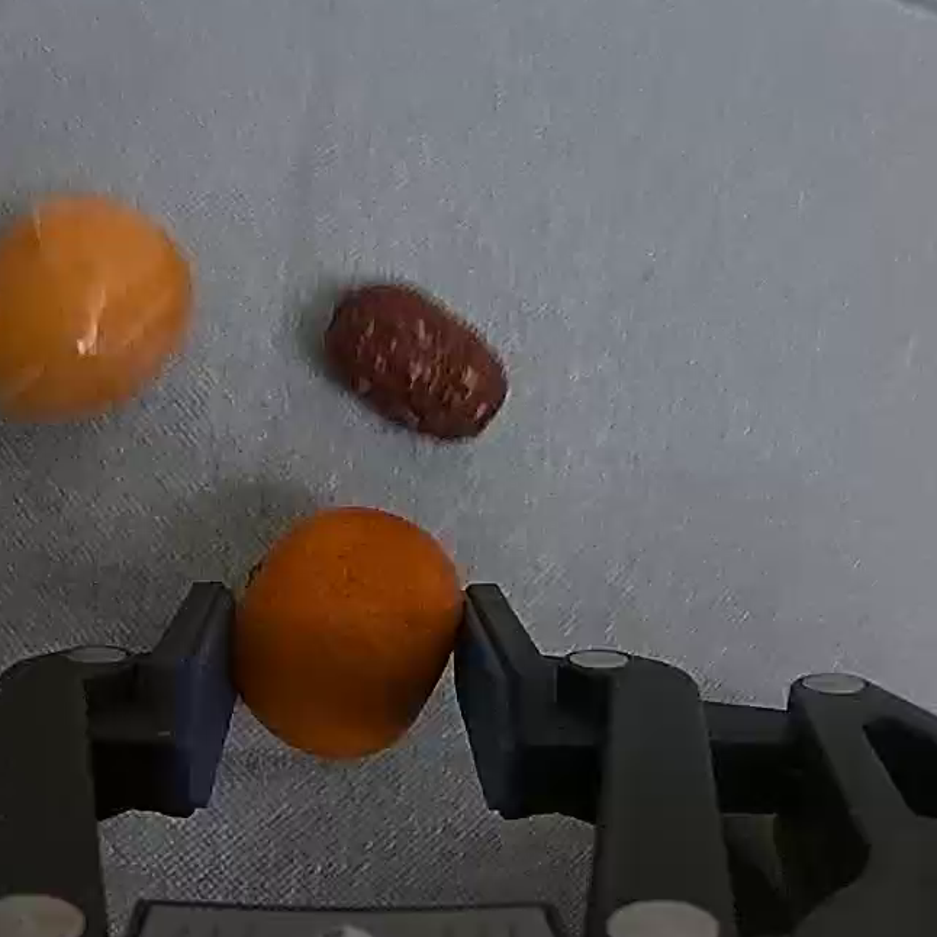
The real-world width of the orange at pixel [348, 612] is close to 1 inch.
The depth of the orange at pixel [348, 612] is 5 inches.
